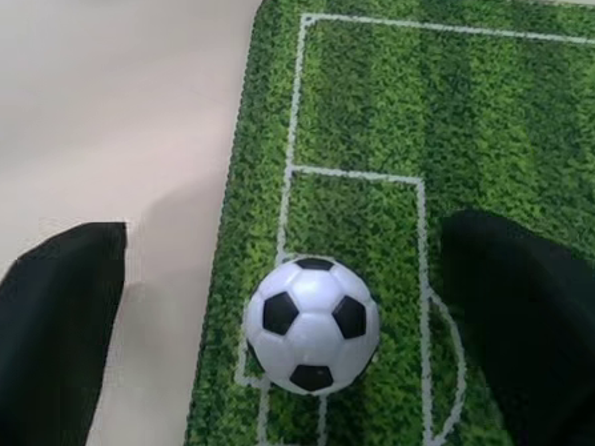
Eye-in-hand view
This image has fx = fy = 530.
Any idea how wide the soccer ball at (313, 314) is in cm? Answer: 2.2
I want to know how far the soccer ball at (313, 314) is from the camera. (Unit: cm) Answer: 8.3
